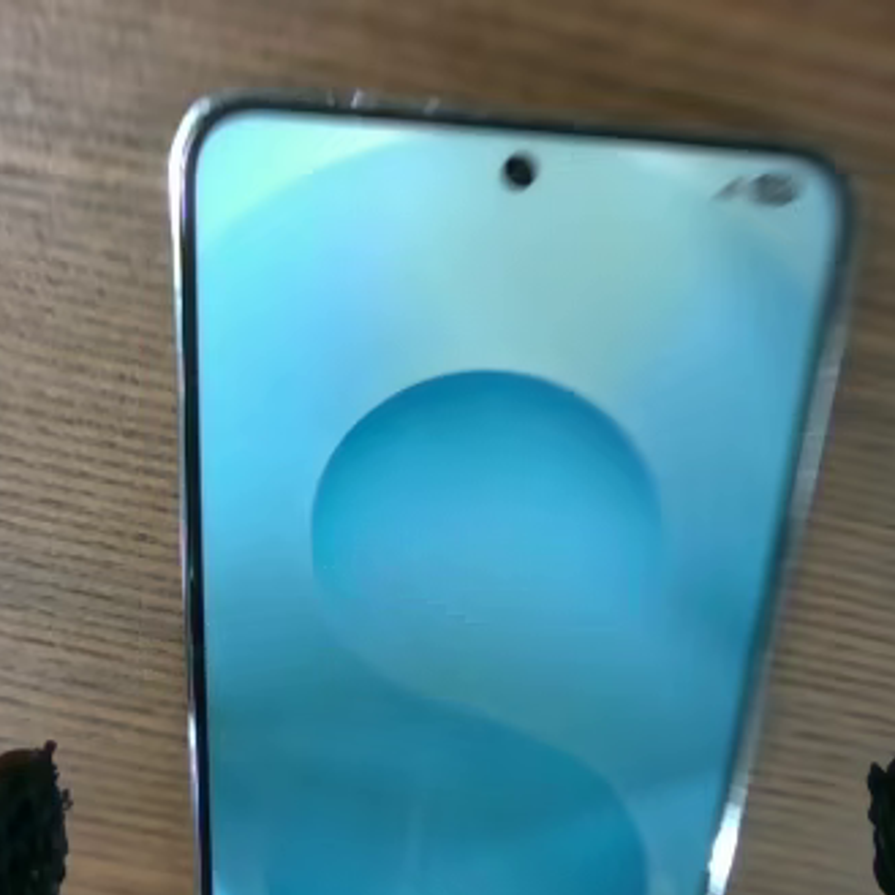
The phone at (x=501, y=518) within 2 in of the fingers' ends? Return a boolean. true
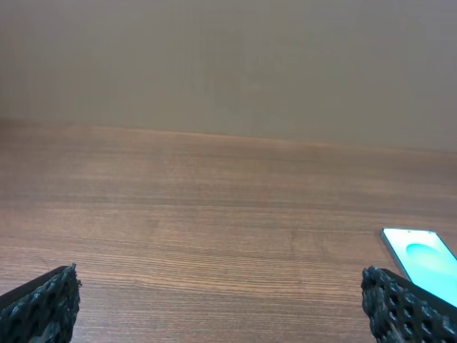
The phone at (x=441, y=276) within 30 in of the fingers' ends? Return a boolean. true
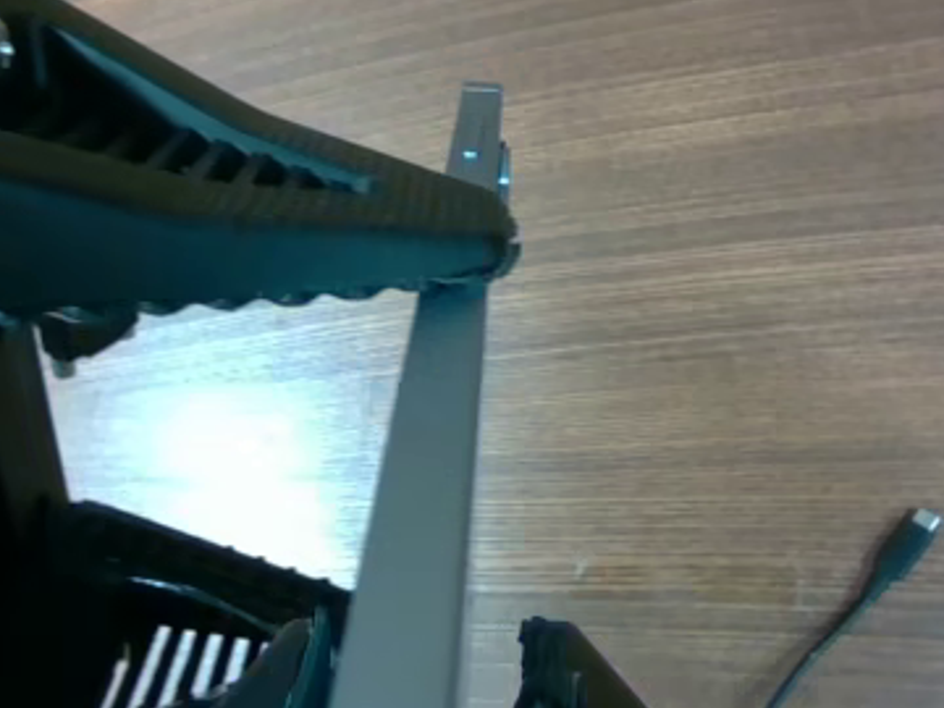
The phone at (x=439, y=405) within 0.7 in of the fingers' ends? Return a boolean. false
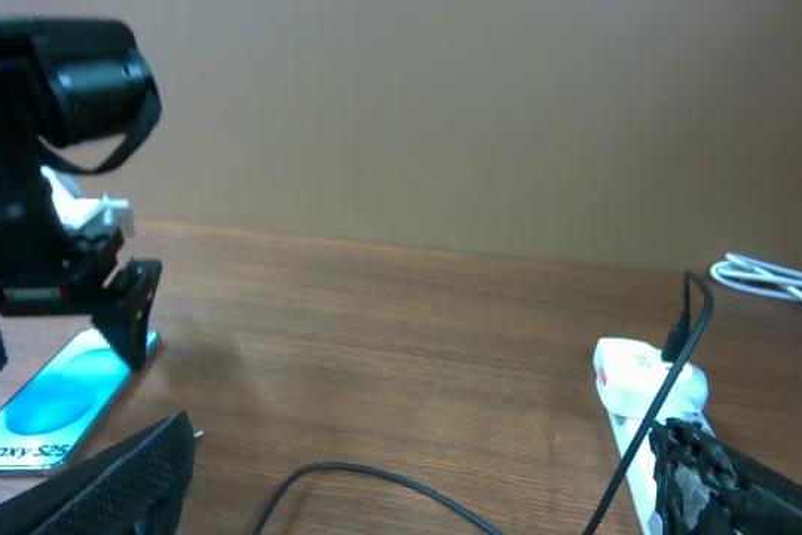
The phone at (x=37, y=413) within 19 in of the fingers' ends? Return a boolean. true
